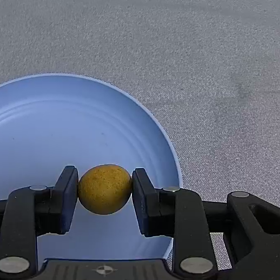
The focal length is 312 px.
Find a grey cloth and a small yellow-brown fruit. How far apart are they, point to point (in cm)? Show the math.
Grey cloth: pixel (275, 72), depth ≈ 28.2 cm
Small yellow-brown fruit: pixel (104, 189), depth ≈ 12.7 cm
Gap in the image plane ≈ 18.5 cm
Depth gap = 28.2 − 12.7 = 15.5 cm
Straight-line distance = √(gap in the image plane² + depth gap²) = √(18.5² + 15.5²) = 24.1 cm
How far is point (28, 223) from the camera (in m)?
0.075
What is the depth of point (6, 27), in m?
0.343
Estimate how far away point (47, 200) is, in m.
0.100
